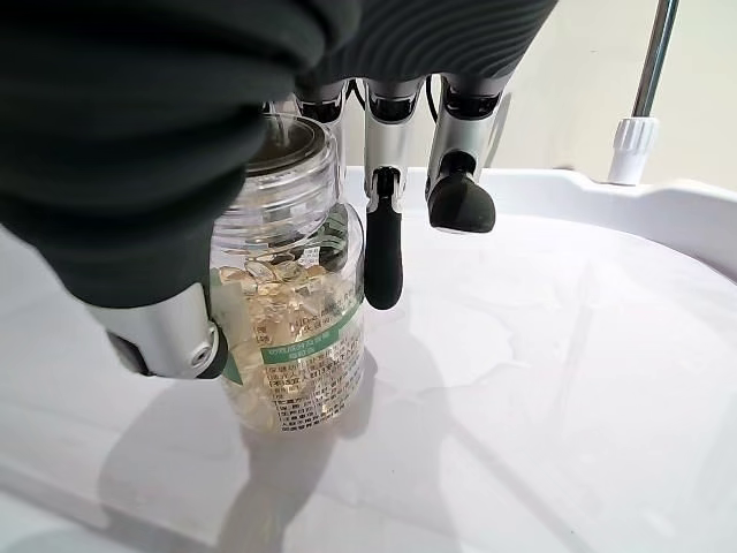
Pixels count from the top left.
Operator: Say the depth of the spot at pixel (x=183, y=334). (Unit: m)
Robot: Around 0.065 meters.
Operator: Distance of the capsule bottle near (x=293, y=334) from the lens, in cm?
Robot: Around 9.6 centimeters.
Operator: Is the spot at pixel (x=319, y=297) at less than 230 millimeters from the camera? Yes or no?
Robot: Yes.
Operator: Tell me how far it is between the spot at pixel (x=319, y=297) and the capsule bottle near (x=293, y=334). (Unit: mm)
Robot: Around 12 millimeters.
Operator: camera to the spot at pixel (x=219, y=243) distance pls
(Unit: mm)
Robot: Around 82 millimeters.
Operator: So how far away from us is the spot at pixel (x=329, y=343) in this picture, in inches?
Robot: Around 4.1 inches.
